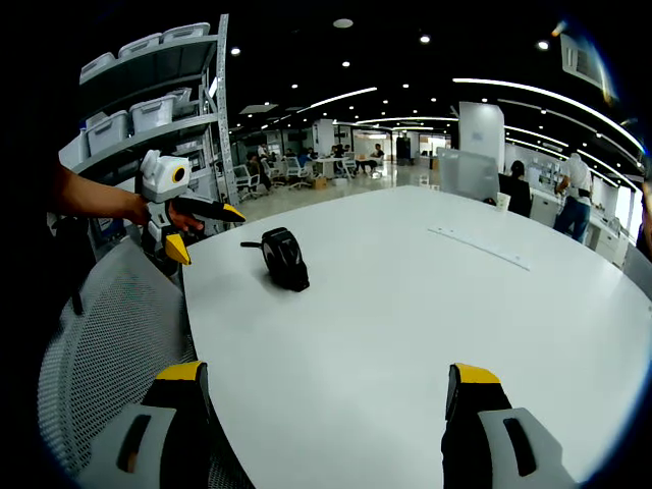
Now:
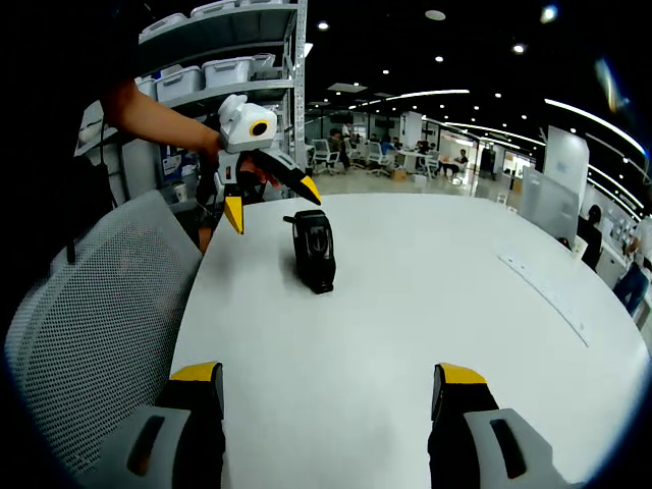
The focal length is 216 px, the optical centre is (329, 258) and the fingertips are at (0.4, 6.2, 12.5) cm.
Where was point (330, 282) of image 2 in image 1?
[306, 280]
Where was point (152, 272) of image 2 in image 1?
[150, 311]
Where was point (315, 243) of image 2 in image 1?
[288, 253]
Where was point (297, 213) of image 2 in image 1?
[265, 234]
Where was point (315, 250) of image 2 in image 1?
[289, 258]
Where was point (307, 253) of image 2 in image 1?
[283, 262]
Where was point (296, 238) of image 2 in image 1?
[269, 254]
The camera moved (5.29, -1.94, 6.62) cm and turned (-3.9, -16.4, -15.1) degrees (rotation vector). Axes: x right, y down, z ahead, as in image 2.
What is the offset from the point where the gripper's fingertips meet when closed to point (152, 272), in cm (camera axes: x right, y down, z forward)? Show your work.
Match in image 1: (150, 311)
Lens distortion: large, but it mostly cancels out here
Corrected for the turn = (150, 311) rotated by (3.9, 16.4, 15.1) degrees = (232, 256)
Disparity in x = 232 - 152 = 80 px
Pixels from centre = 232 - 329 = -97 px
Depth = (focal length · move right - pixels from centre · move ahead) / disparity = (216 · 5.29 - (-97) · 6.62) / 80 = (1142.64 - (-642.14)) / 80 = 1784.78 / 80 = 22.3 cm
Right of the camera ≈ -24.4 cm
Down from the camera ≈ 1.9 cm
Offset = (right, down, depth) - fingertips = (-24.4, 1.9, 22.3) - (0.4, 6.2, 12.5) = (-24.8, -4.3, 9.8) cm
Between the fingers? no
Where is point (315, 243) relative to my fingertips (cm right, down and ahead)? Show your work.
Match in image 1: (288, 253)
Lens distortion: small
Corrected for the turn = (288, 253) rotated by (3.9, 16.4, 15.1) degrees = (354, 236)
Disparity in x = 354 - 315 = 39 px
Pixels from centre = 354 - 329 = 25 px
Depth = (focal length · move right - pixels from centre · move ahead) / disparity = (216 · 5.29 - 25 · 6.62) / 39 = (1142.64 - 165.5) / 39 = 977.14 / 39 = 25.1 cm
Right of the camera = (x - centre x) · depth / focal length = (315 - 329) · 25.1 / 216 = -1.6 cm
Down from the camera = (y - centre y) · depth / focal length = (243 - 258) · 25.1 / 216 = -1.7 cm
Offset = (right, down, depth) - fingertips = (-1.6, -1.7, 25.1) - (0.4, 6.2, 12.5) = (-2.0, -7.9, 12.6) cm
Between the fingers? no
